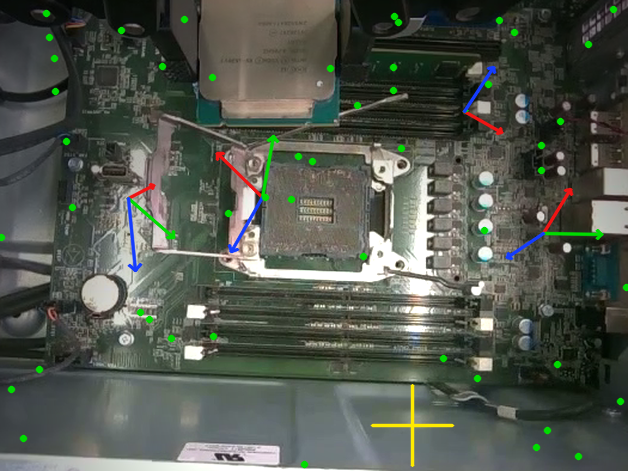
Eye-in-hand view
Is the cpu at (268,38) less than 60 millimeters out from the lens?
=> No
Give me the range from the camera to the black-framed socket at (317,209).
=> 260 millimeters
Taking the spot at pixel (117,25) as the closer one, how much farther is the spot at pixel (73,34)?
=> 156 millimeters
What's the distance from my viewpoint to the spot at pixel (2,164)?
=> 272 millimeters
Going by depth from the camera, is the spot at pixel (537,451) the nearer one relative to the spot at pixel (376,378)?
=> Yes
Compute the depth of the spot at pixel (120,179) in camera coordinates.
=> 254 millimeters
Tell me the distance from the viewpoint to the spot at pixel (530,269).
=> 267 millimeters
